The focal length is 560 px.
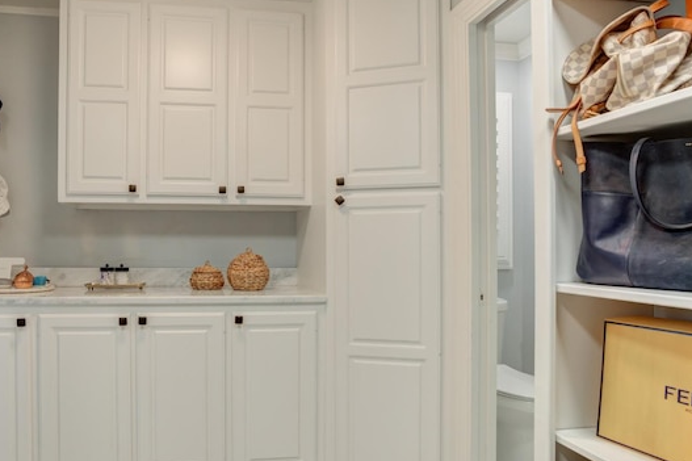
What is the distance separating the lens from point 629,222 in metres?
1.14

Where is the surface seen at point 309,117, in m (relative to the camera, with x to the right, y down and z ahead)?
(-0.20, -0.60, 2.97)

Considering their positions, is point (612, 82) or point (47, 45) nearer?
point (612, 82)

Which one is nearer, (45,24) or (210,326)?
(210,326)

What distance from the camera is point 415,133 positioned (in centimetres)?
249

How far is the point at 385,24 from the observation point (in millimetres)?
2542

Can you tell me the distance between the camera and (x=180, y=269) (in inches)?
123

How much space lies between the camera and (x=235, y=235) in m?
3.21

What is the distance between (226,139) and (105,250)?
3.11 ft

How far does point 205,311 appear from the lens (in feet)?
8.41

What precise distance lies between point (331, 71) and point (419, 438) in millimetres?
1692

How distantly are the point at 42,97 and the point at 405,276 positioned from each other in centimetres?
223

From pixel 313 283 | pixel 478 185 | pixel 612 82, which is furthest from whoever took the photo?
pixel 313 283

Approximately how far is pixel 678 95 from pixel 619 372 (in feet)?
1.84

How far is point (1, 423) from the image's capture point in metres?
2.39

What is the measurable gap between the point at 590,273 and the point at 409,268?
1.30m

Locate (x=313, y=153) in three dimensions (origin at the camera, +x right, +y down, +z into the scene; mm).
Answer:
(-173, -404, 2940)

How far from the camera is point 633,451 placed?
1.15 meters

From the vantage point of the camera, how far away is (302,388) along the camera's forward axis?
2.62 metres

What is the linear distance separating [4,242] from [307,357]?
1.80m

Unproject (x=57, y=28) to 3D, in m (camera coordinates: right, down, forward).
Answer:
(-1.62, -1.13, 3.09)

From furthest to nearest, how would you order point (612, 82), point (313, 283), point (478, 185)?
1. point (313, 283)
2. point (478, 185)
3. point (612, 82)

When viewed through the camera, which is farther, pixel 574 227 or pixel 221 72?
pixel 221 72
